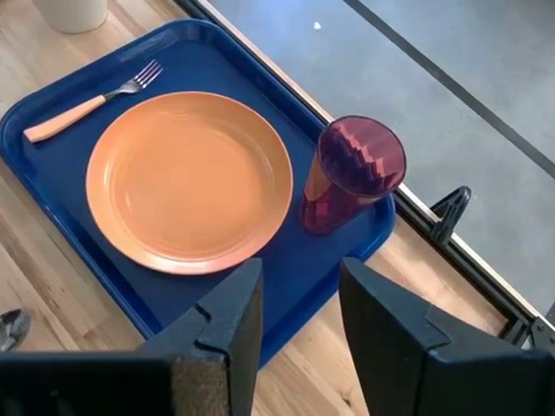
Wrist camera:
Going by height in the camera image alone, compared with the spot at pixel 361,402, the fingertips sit higher.
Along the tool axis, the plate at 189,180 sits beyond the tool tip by 38 cm.
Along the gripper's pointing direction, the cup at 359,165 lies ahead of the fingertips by 25 cm.
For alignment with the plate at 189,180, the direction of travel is left.
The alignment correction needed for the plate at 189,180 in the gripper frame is 12 cm left and 8 cm down.
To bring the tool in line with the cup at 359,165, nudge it right.
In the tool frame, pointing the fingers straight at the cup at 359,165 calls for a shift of 7 cm right and 3 cm down.
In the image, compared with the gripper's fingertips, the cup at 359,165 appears higher.
